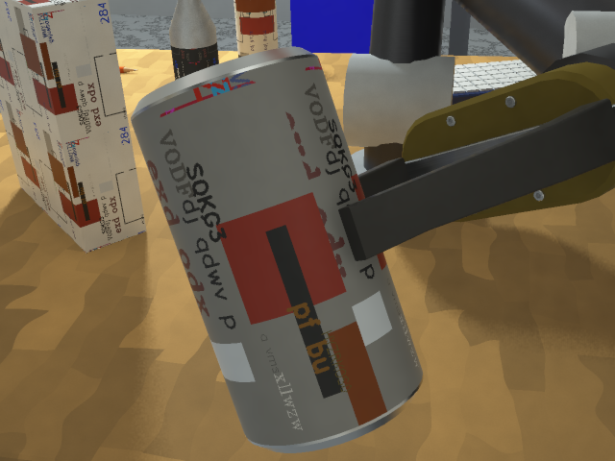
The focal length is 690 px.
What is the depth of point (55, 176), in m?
0.604
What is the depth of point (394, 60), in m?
0.606
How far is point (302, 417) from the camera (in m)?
0.211
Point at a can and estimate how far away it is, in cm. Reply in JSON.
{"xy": [278, 250], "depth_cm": 20.5}
